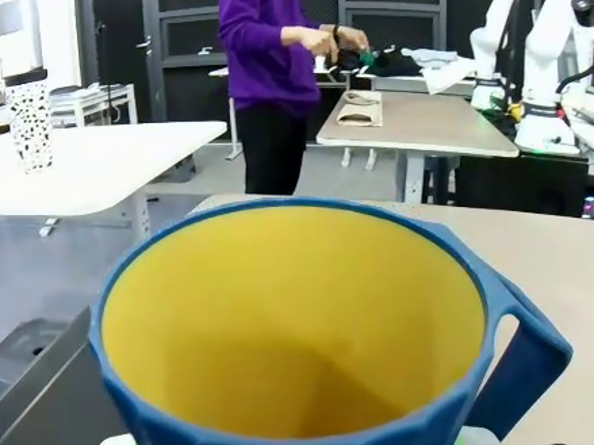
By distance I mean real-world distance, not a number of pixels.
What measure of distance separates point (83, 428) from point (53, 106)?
3444 mm

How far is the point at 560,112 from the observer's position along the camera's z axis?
137.7cm

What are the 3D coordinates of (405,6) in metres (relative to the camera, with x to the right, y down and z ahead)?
(0.940, -1.905, 3.948)

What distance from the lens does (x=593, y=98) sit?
2083mm

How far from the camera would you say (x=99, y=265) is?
2328mm

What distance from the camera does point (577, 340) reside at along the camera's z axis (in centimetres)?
31.7

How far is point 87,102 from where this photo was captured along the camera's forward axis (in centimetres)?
328.6

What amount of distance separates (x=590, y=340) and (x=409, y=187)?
118.7 cm

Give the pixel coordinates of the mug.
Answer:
[309, 373]

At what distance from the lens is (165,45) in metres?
4.349

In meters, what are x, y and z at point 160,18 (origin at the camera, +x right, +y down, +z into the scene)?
(-1.287, -1.960, 4.278)

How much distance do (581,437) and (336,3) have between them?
430.4 centimetres

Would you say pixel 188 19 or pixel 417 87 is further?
pixel 188 19

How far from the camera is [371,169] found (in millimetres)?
3704

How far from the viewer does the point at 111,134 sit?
1.080 meters

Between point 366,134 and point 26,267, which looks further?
point 26,267

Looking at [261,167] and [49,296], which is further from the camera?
[49,296]

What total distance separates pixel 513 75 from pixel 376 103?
68.9 centimetres
